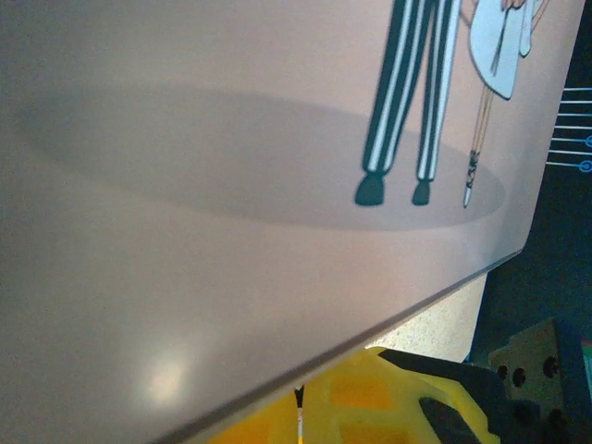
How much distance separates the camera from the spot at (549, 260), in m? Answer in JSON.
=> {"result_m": 0.565}
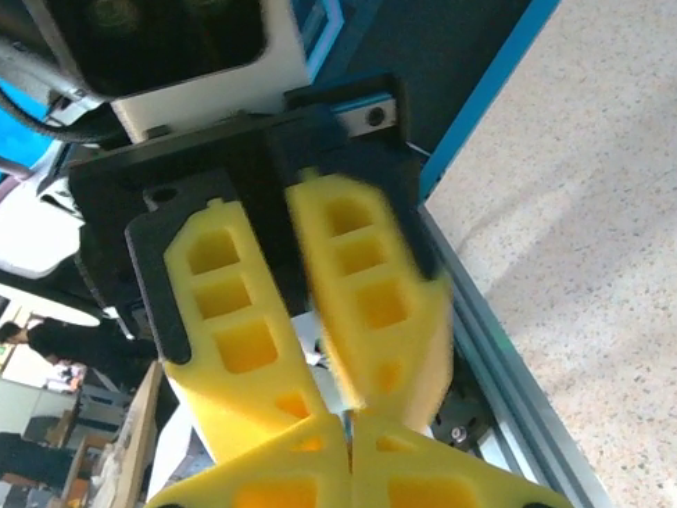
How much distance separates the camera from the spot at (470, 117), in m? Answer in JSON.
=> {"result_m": 0.739}
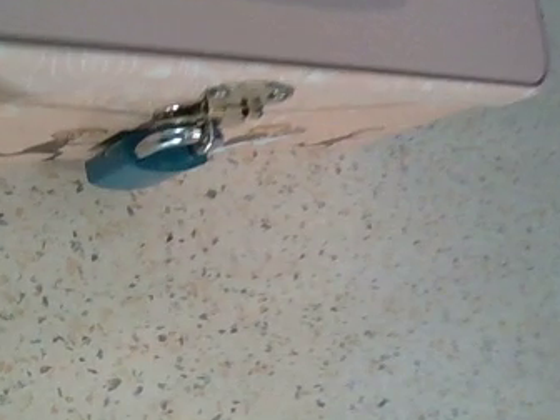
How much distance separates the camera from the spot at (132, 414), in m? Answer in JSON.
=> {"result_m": 0.191}
